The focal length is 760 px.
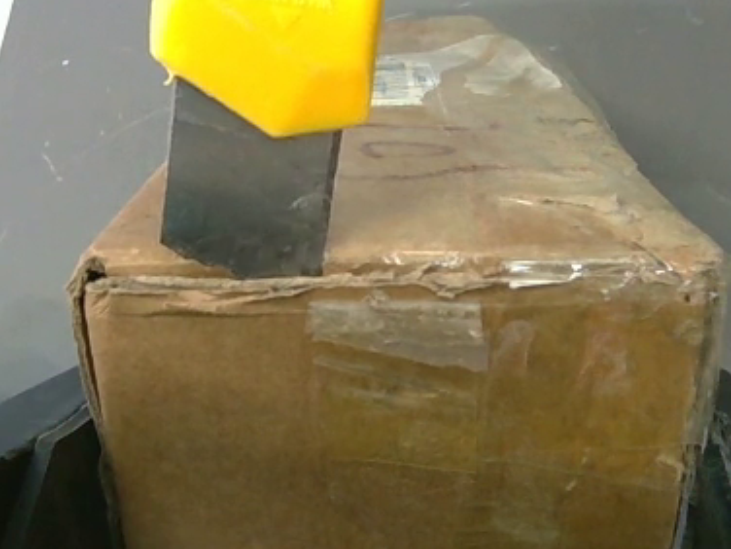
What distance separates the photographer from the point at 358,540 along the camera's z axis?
92 millimetres

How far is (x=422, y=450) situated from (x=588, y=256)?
0.092ft

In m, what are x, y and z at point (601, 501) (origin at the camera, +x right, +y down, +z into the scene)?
(0.027, 0.026, 0.089)

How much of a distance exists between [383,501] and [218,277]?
32mm

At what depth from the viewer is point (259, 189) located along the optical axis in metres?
0.08

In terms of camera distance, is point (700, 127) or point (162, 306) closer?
point (162, 306)

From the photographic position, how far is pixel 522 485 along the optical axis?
88mm

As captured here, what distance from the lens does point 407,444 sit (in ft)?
0.28

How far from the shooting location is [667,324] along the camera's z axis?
81mm

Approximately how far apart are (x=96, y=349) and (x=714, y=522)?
7.0 centimetres

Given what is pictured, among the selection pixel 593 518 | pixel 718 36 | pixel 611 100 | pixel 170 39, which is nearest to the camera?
pixel 170 39

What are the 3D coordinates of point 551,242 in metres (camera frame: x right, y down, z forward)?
(0.021, -0.004, 0.084)

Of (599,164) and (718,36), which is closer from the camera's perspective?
(599,164)

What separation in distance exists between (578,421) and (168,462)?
47 mm

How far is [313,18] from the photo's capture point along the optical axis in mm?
69

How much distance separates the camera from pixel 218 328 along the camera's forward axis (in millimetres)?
81

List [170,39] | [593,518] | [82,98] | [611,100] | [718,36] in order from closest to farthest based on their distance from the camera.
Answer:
[170,39], [593,518], [718,36], [611,100], [82,98]

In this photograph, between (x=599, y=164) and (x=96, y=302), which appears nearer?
(x=96, y=302)

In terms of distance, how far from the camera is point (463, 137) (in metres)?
0.12

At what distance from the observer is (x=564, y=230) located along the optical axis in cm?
8.8

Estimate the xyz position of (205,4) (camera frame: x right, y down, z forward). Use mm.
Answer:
(-15, -25, 68)

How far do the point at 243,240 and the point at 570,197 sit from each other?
0.04 metres
